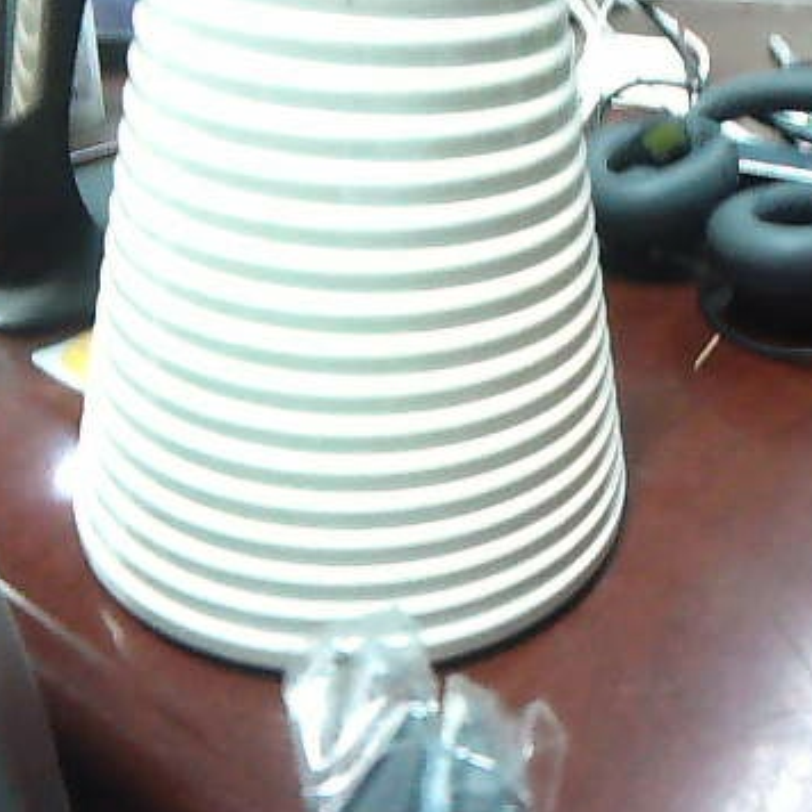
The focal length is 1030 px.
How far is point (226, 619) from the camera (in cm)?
26.6
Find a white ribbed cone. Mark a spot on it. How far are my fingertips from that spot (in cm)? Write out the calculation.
Where the fingertips would meet: pixel (435, 741), depth ~ 9.5 cm
White ribbed cone: pixel (359, 213), depth ~ 23.5 cm
Forward = object depth - fingertip depth = 23.5 - 9.5 = 14.0 cm
Right of the fingertips ~ -3.1 cm
Down from the fingertips ~ -6.4 cm
Distance = sqrt(forward**2 + right**2 + down**2) = sqrt(14.0**2 + (-3.1)**2 + (-6.4)**2) = 15.7 cm
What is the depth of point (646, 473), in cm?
35.7
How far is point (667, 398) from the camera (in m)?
0.40
